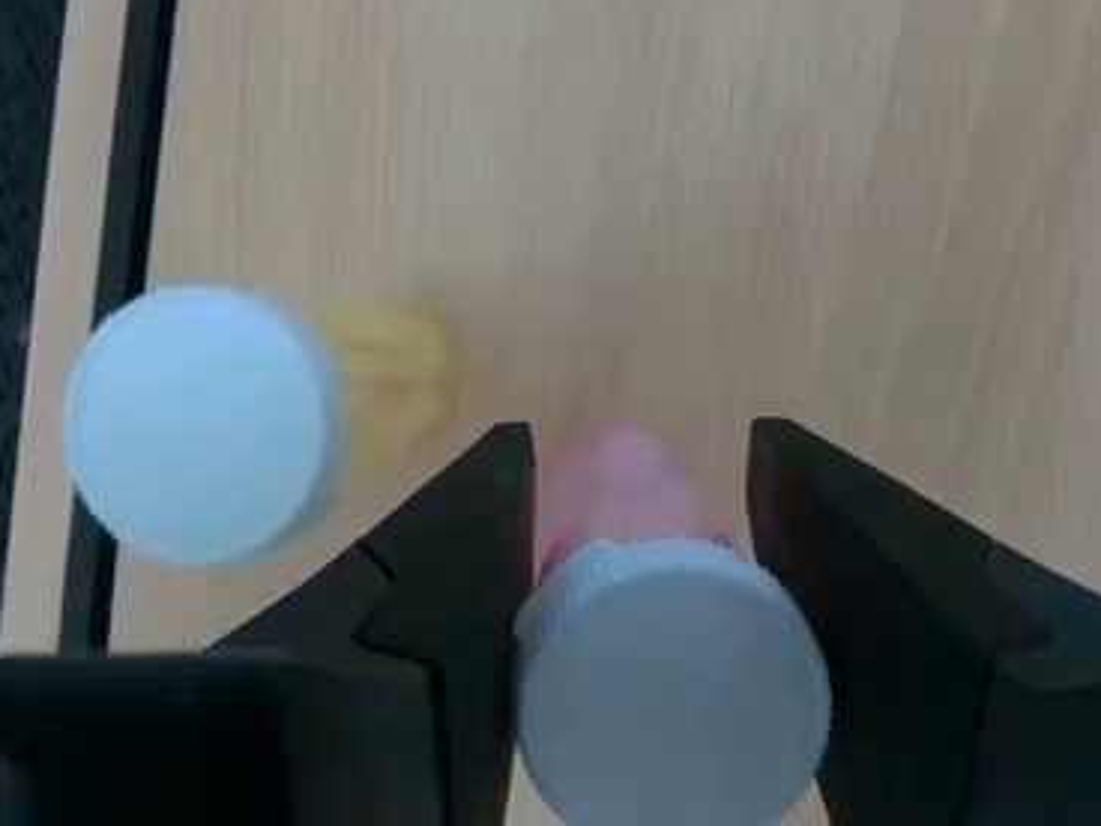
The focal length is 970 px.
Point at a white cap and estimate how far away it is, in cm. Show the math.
Pixel: (671, 695)
Edge pixels: (519, 682), (827, 682)
Span in the image = 827 - 519 = 308 px
Actual span ~ 2.5 cm
Depth = focal length * actual span / span in the image = 970 * 2.5 / 308 = 7.9 cm
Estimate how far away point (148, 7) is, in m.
0.179
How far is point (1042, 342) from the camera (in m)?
0.139
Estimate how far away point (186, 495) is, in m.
0.089
